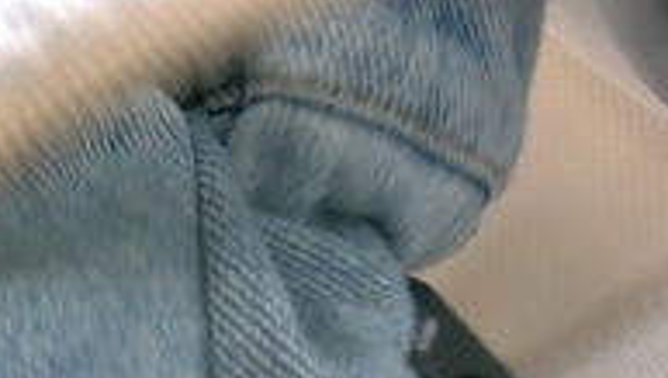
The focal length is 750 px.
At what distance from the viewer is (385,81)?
8.3cm

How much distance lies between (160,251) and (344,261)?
0.83 inches

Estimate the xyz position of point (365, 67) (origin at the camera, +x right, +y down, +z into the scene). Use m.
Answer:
(0.003, -0.012, 0.082)

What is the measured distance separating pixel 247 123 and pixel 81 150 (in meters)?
0.018

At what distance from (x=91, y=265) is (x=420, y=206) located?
0.039 metres

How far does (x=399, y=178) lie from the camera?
0.086 metres

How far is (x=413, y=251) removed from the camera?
0.298ft

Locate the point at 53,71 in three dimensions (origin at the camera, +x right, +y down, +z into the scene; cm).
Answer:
(-2.3, -1.0, 6.0)

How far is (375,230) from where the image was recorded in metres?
0.088

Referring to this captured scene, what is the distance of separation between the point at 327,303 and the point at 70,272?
0.089 feet

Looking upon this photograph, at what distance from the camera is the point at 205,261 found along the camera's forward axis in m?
0.074

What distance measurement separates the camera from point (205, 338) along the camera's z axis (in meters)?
0.071

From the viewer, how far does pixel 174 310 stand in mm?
71

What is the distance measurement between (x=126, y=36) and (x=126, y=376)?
30 mm

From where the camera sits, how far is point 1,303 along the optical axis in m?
0.062

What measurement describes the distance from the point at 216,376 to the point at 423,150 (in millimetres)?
34

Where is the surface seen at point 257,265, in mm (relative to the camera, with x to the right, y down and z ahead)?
(-8, 8, 74)

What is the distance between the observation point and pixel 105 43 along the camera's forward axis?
6.3 cm
